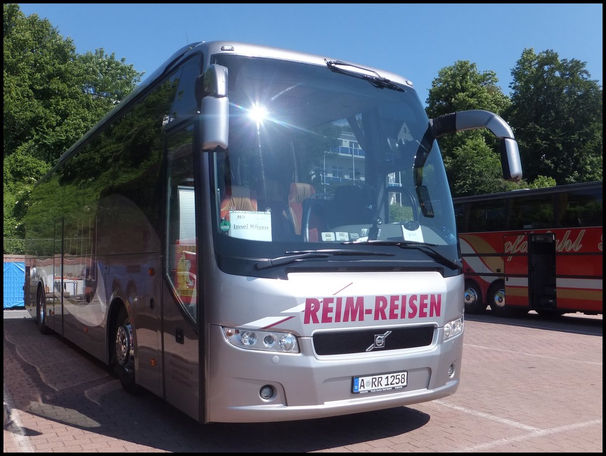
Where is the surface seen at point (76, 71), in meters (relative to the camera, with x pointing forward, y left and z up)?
(39.56, 14.20, 9.78)

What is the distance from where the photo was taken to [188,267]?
526 centimetres

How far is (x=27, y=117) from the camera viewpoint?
34.7 m

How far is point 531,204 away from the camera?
17609 mm

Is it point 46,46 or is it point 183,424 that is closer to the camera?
point 183,424

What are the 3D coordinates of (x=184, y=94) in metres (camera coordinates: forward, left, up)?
(5.77, 1.08, 1.22)

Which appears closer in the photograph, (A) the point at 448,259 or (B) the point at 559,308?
(A) the point at 448,259

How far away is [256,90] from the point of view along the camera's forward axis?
17.5 ft

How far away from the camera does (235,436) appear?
558 cm

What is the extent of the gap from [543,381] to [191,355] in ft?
18.2

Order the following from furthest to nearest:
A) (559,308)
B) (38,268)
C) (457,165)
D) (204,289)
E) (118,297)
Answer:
(457,165) > (559,308) > (38,268) > (118,297) > (204,289)

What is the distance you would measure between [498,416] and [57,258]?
8078 millimetres

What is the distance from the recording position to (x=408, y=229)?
18.5 ft

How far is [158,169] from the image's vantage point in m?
6.07

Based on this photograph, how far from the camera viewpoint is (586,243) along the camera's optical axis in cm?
1608

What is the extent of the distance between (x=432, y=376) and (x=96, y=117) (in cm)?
3654

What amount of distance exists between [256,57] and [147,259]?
226 cm

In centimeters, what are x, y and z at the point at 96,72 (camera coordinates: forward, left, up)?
(4900, 1606, 1204)

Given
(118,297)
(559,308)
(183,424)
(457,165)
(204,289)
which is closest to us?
(204,289)

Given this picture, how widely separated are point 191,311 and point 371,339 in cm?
150

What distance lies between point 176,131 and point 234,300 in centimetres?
184

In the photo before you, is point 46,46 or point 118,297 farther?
point 46,46

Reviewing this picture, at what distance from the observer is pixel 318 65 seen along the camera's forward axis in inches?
226
